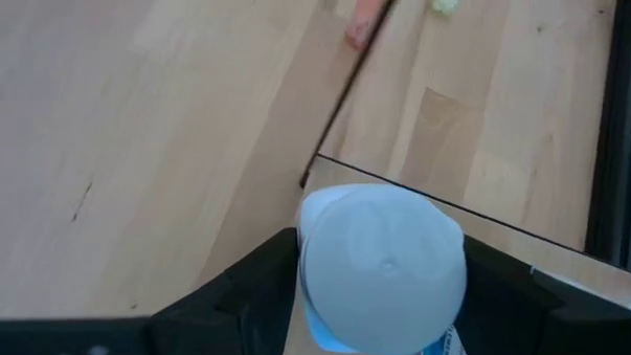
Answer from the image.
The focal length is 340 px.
Q: How far is the white cap at (x=382, y=265) from the end effector fingertips? Reply in plain English.
A: Straight-line range from the fingertips to the white cap at (x=382, y=265): 23 mm.
